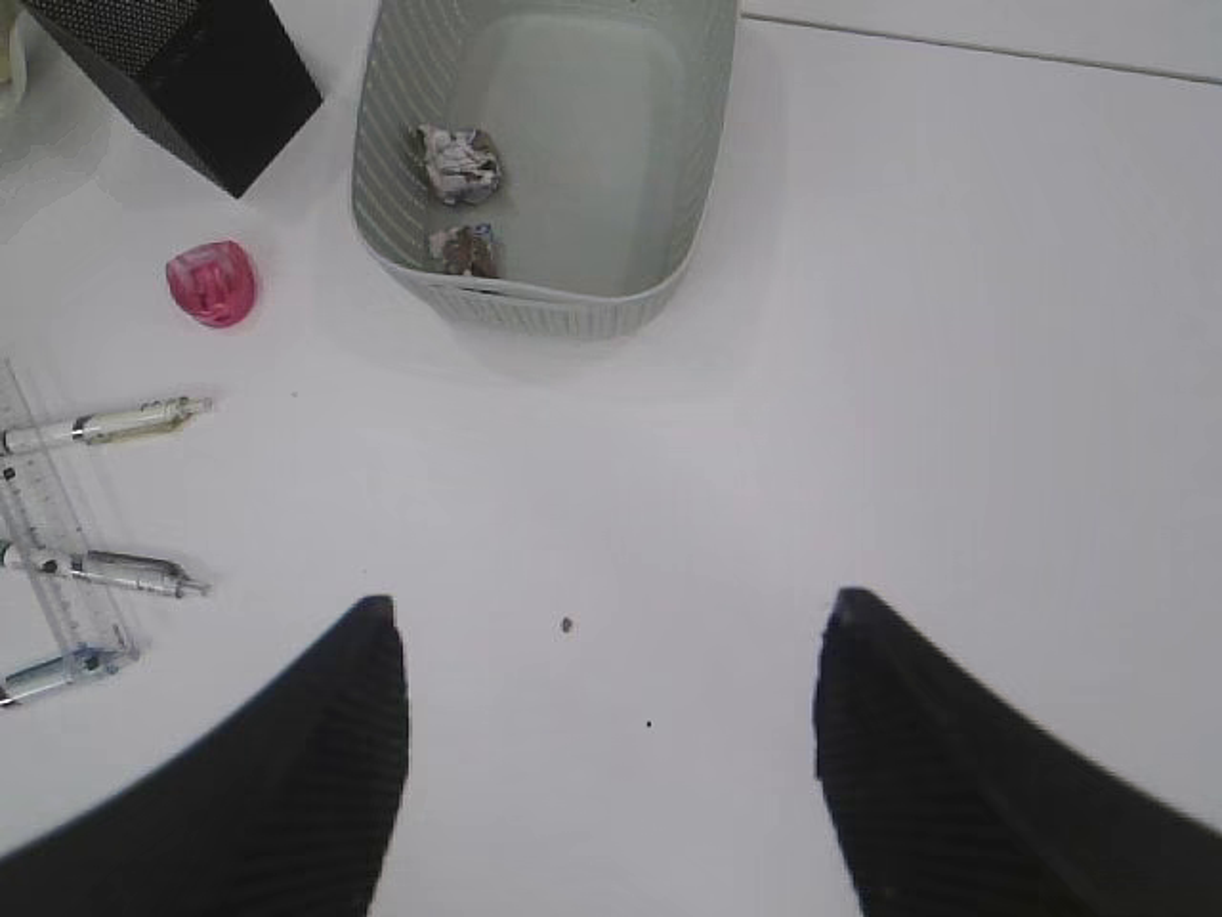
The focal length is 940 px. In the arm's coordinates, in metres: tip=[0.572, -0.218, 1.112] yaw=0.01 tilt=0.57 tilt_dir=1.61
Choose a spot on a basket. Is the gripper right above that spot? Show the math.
Basket: at (596, 96)
Going straight down, the gripper lands at: (604, 576)
Gap right in the picture ≈ -0.001 m
Gap up in the picture ≈ 0.252 m
Picture right, in the arm's axes = (cos(yaw), sin(yaw)) = (cos(0.01), sin(0.01)) = (1.000, 0.010)
Picture up, in the arm's axes = (-sin(yaw), cos(yaw)) = (-0.010, 1.000)
Move = gap right × picture right + gap up × picture up = -0.001 × (1.000, 0.010) + 0.252 × (-0.010, 1.000) = (-0.004, 0.252) m
New position = tip + move = (0.572, -0.218) + (-0.004, 0.252) = (0.568, 0.034) m
Length of the move = √((-0.004)² + 0.252²) = 0.252 m
Lined up (within 0.02 m)? 0.252 ≥ 0.02, so no
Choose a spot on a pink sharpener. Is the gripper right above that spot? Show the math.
Pink sharpener: at (214, 285)
Going straight down, the gripper lands at: (604, 576)
Gap right in the picture ≈ -0.191 m
Gap up in the picture ≈ 0.144 m
Picture right, in the arm's axes = (cos(yaw), sin(yaw)) = (cos(0.01), sin(0.01)) = (1.000, 0.010)
Picture up, in the arm's axes = (-sin(yaw), cos(yaw)) = (-0.010, 1.000)
Move = gap right × picture right + gap up × picture up = -0.191 × (1.000, 0.010) + 0.144 × (-0.010, 1.000) = (-0.192, 0.142) m
New position = tip + move = (0.572, -0.218) + (-0.192, 0.142) = (0.380, -0.076) m
Length of the move = √((-0.192)² + 0.142²) = 0.239 m
Lined up (within 0.02 m)? 0.239 ≥ 0.02, so no
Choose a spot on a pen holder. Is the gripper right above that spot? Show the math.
Pen holder: at (205, 75)
Going straight down, the gripper lands at: (604, 576)
Gap right in the picture ≈ -0.175 m
Gap up in the picture ≈ 0.223 m
Picture right, in the arm's axes = (cos(yaw), sin(yaw)) = (cos(0.01), sin(0.01)) = (1.000, 0.010)
Picture up, in the arm's axes = (-sin(yaw), cos(yaw)) = (-0.010, 1.000)
Move = gap right × picture right + gap up × picture up = -0.175 × (1.000, 0.010) + 0.223 × (-0.010, 1.000) = (-0.177, 0.221) m
New position = tip + move = (0.572, -0.218) + (-0.177, 0.221) = (0.395, 0.003) m
Length of the move = √((-0.177)² + 0.221²) = 0.283 m
Lined up (within 0.02 m)? 0.283 ≥ 0.02, so no
